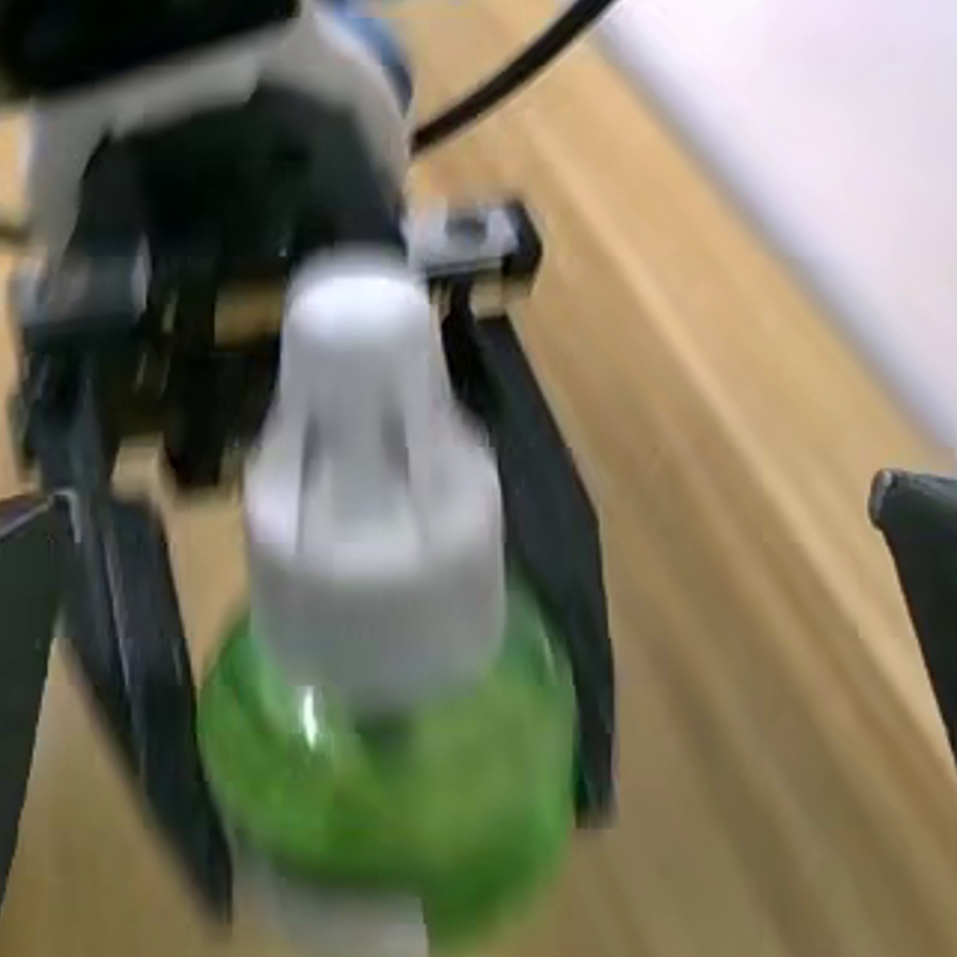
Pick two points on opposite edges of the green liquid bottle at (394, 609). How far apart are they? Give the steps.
Physical size ≈ 3.4 cm
Edge pixels: (215, 660), (505, 578)
Size in the image = √((505 - 215)² + (660 - 578)²) = 301 px
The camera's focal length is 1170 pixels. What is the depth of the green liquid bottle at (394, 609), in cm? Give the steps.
Distance = focal length × physical size / size in the image = 1170 × 3.4 / 301 = 13.2 cm
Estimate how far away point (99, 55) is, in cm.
14.2
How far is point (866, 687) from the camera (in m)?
0.33
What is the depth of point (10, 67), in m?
0.14
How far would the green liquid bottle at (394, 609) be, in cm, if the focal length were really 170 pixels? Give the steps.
Distance = focal length × physical size / size in the image = 170 × 3.4 / 301 = 1.9 cm
